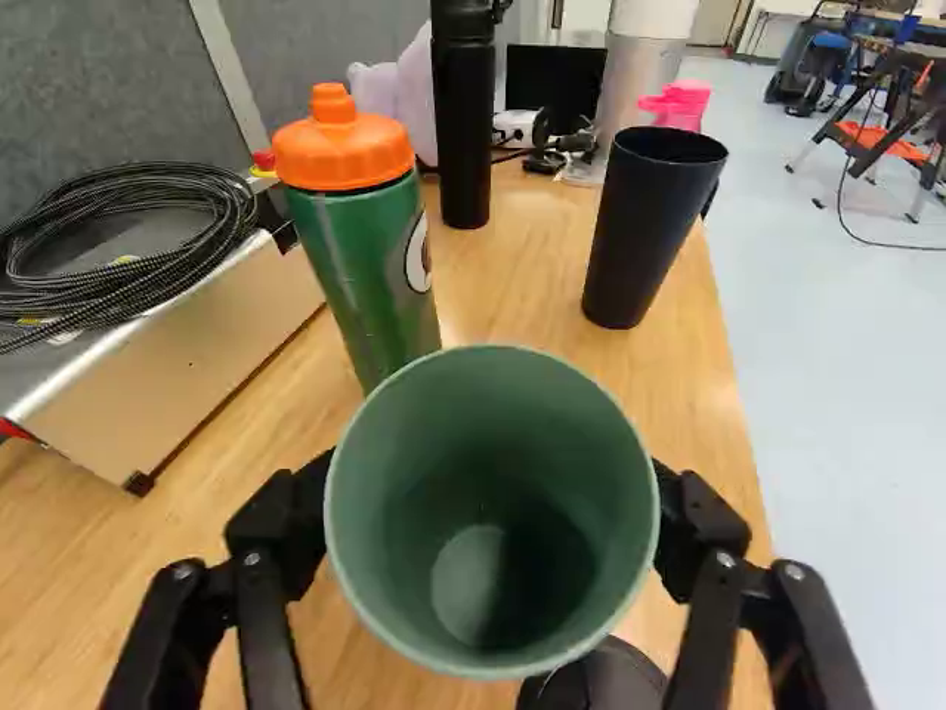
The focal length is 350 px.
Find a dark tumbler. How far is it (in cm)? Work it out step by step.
Position in the image: (649, 222)
Endpoints: (599, 209), (683, 243)
Apparent size = sqrt((683 - 599)^2 + (243 - 209)^2) = 91 px
Real size ≈ 7.5 cm
Depth = focal length * real size / apparent size = 350 * 7.5 / 91 = 28.8 cm
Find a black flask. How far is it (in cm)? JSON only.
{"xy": [461, 124], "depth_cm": 41.5}
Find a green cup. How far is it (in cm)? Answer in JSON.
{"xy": [487, 428], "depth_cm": 15.6}
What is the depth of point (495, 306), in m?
0.40
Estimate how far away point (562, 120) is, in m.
1.05
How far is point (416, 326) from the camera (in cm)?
23.9
